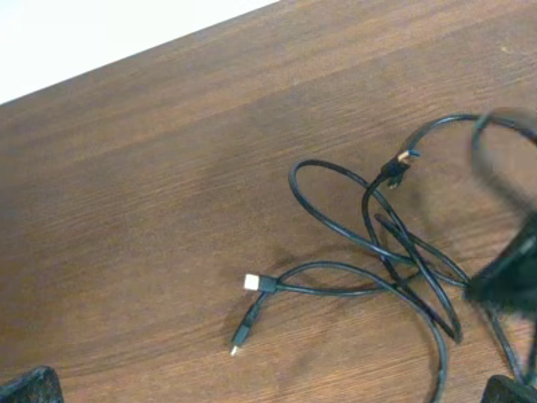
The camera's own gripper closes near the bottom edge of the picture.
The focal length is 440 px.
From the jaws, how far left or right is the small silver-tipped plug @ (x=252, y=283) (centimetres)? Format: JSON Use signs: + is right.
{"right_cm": -2.7}

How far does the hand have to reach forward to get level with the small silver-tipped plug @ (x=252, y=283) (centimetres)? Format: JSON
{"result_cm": 30.3}

